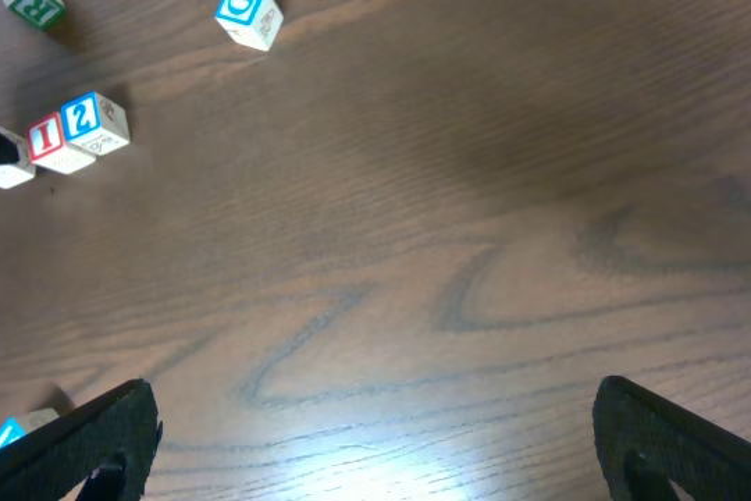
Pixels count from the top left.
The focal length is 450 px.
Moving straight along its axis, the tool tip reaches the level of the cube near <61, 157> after 0.248 meters.
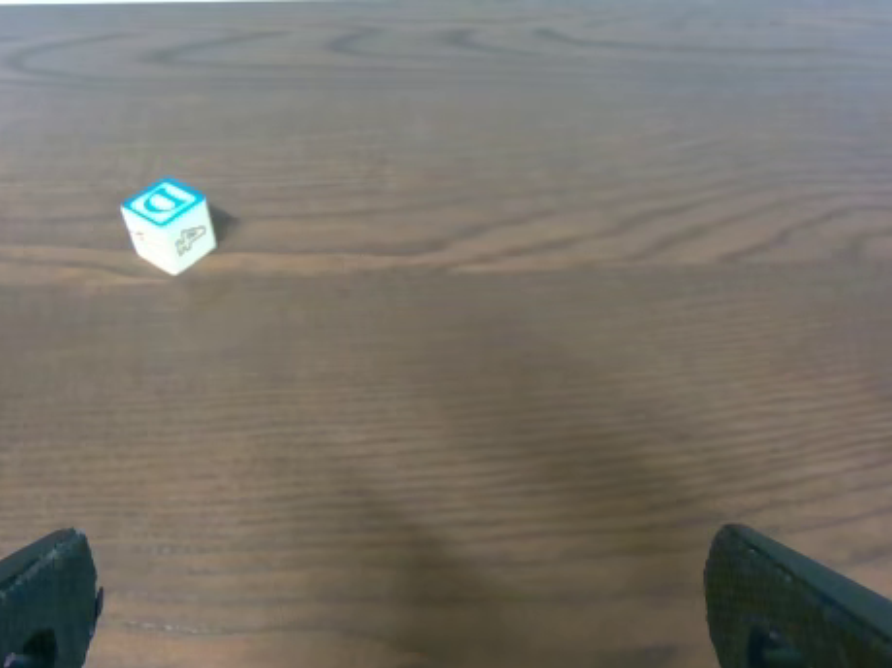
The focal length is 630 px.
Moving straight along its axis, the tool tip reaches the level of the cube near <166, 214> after 0.222 meters.
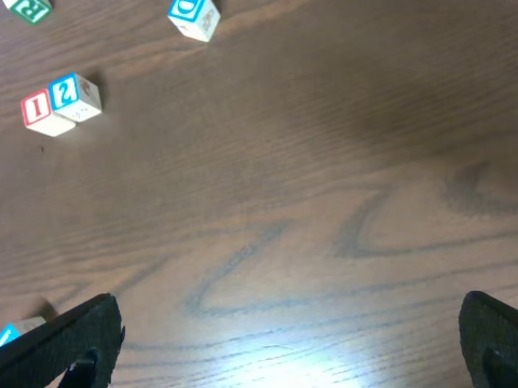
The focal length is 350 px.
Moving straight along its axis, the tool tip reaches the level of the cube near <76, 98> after 0.244 meters.
